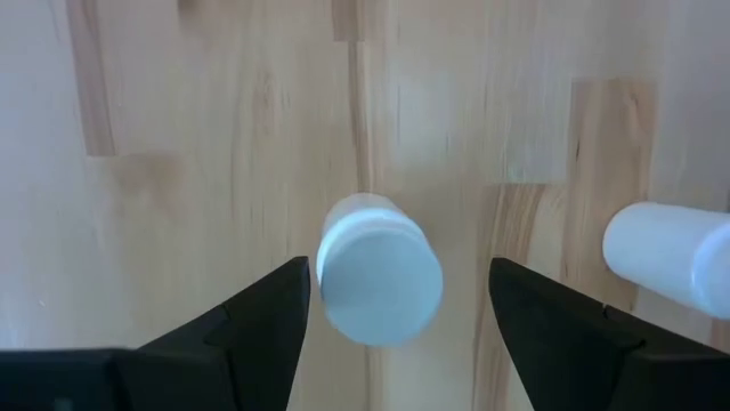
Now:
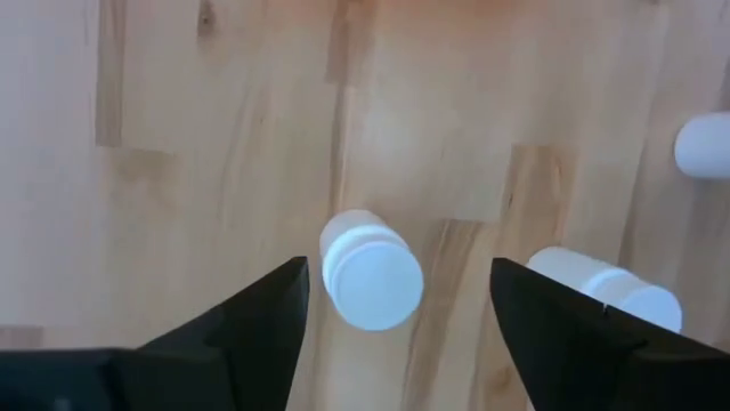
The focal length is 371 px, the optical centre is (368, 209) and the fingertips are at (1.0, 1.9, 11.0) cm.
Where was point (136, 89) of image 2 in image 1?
[121, 86]
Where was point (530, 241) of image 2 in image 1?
[609, 199]
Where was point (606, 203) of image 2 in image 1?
[702, 139]
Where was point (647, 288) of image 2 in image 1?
out of view
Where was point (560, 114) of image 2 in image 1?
[630, 35]
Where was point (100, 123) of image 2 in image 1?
[89, 132]
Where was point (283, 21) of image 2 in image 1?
out of view
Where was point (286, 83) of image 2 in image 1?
[288, 50]
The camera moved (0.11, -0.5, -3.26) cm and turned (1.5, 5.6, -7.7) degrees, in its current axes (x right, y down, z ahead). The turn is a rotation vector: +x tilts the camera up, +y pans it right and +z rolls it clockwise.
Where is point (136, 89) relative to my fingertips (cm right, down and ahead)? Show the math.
In image 1: (121, 86)
Lens distortion: small
Corrected for the turn = (121, 86) rotated by (-1.5, -5.6, 7.7) degrees = (88, 52)
Parallax in x = 88 − 136 = -48 px
Pixels from centre = 88 − 368 = -280 px
Depth = (focal length × move right − pixels from centre × move ahead) / parallax = (371 × 0.11 − (-280) × (-3.26)) / (-48) = (40.81 − 912.8) / (-48) = -871.99 / (-48) = 18.2 cm
Right of the camera = (x − centre x) × depth / focal length = (136 − 368) × 18.2 / 371 = -11.4 cm
Down from the camera = (y − centre y) × depth / focal length = (89 − 209) × 18.2 / 371 = -5.9 cm
From the fingertips = (right, down, depth) − fingertips = (-11.4, -5.9, 18.2) − (1.0, 1.9, 11.0) = (-12.4, -7.8, 7.2) cm
Between the fingers? no
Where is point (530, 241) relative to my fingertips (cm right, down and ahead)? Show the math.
In image 1: (609, 199)
Lens distortion: small
Corrected for the turn = (609, 199) rotated by (-1.5, -5.6, 7.7) degrees = (559, 237)
Parallax in x = 559 − 530 = 29 px
Pixels from centre = 559 − 368 = 191 px
Depth = (focal length × move right − pixels from centre × move ahead) / parallax = (371 × 0.11 − 191 × (-3.26)) / 29 = (40.81 − (-622.66)) / 29 = 663.47 / 29 = 22.9 cm
Right of the camera = (x − centre x) × depth / focal length = (530 − 368) × 22.9 / 371 = 10.0 cm
Down from the camera = (y − centre y) × depth / focal length = (241 − 209) × 22.9 / 371 = 2.0 cm
From the fingertips = (right, down, depth) − fingertips = (10.0, 2.0, 22.9) − (1.0, 1.9, 11.0) = (9.0, 0.1, 11.9) cm
Between the fingers? no
